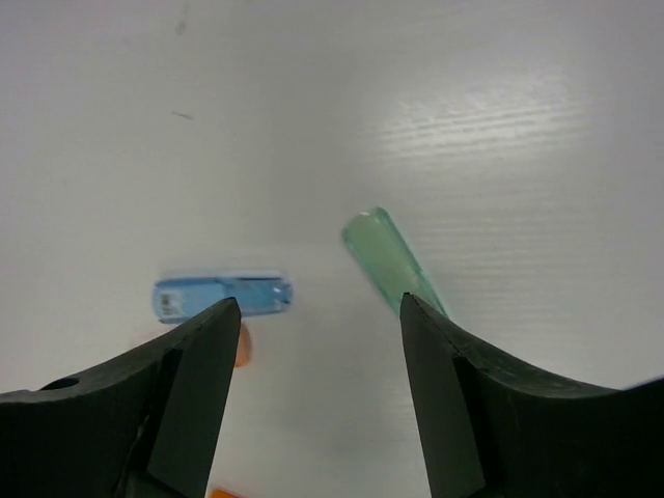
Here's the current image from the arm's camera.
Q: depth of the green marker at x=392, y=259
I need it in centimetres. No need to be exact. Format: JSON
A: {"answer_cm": 22}
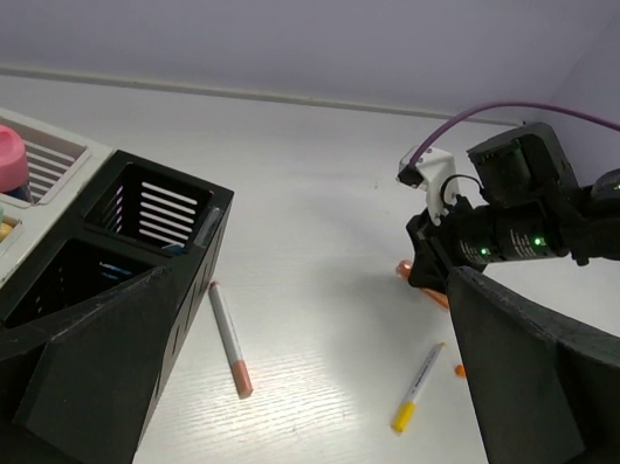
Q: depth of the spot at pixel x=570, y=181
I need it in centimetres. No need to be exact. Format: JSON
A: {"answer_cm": 39}
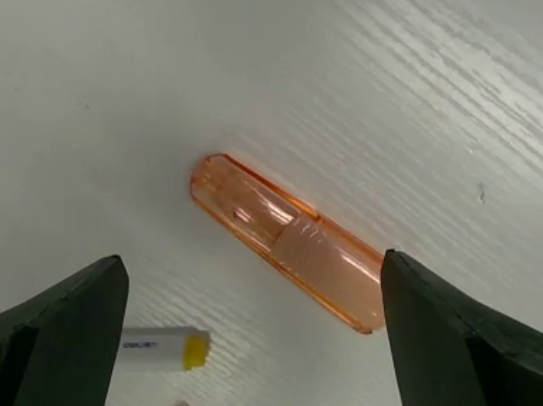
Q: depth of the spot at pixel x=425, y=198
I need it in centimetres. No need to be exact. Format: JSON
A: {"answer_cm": 20}
